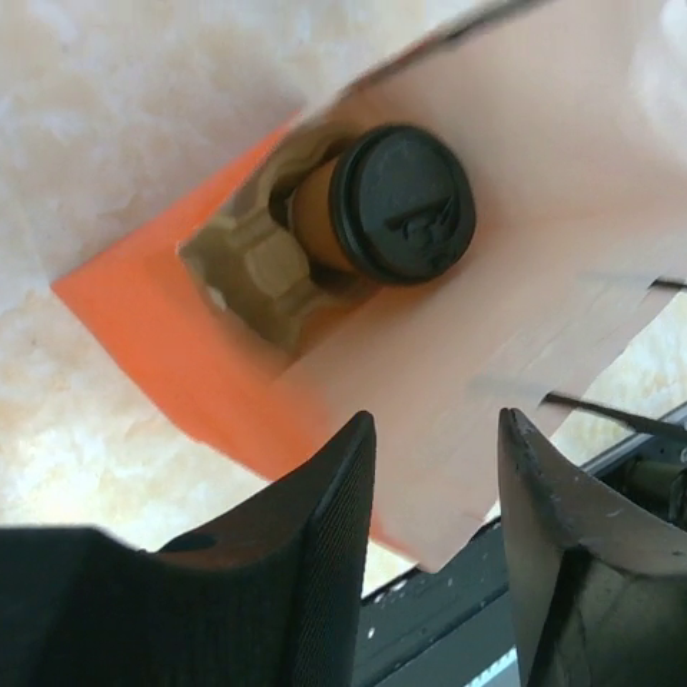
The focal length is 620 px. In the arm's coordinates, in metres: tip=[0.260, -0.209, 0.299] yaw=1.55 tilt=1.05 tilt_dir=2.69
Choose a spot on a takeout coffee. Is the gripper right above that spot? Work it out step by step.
Takeout coffee: pixel (400, 202)
Going straight down, the gripper lands at: (166, 388)
Gap right in the image ≈ 0.087 m
Gap up in the image ≈ 0.101 m
Image right, in the arm's axes = (cos(yaw), sin(yaw)) = (cos(1.55), sin(1.55)) = (0.021, 1.000)
Image up, in the arm's axes = (-sin(yaw), cos(yaw)) = (-1.000, 0.021)
Move = gap right * image right + gap up * image up = 0.087 * (0.021, 1.000) + 0.101 * (-1.000, 0.021) = (-0.099, 0.089) m
New position = tip + move = (0.260, -0.209) + (-0.099, 0.089) = (0.161, -0.120) m
Distance to move = sqrt((-0.099)^2 + 0.089^2) = 0.133 m
Lined up (within 0.02 m)? 0.133 >= 0.02, so no
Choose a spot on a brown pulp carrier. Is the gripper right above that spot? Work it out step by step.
Brown pulp carrier: pixel (251, 265)
Going straight down, the gripper lands at: (166, 388)
Gap right in the image ≈ 0.034 m
Gap up in the image ≈ 0.073 m
Image right, in the arm's axes = (cos(yaw), sin(yaw)) = (cos(1.55), sin(1.55)) = (0.021, 1.000)
Image up, in the arm's axes = (-sin(yaw), cos(yaw)) = (-1.000, 0.021)
Move = gap right * image right + gap up * image up = 0.034 * (0.021, 1.000) + 0.073 * (-1.000, 0.021) = (-0.072, 0.036) m
New position = tip + move = (0.260, -0.209) + (-0.072, 0.036) = (0.188, -0.173) m
Distance to move = sqrt((-0.072)^2 + 0.036^2) = 0.080 m
Lined up (within 0.02 m)? 0.080 >= 0.02, so no
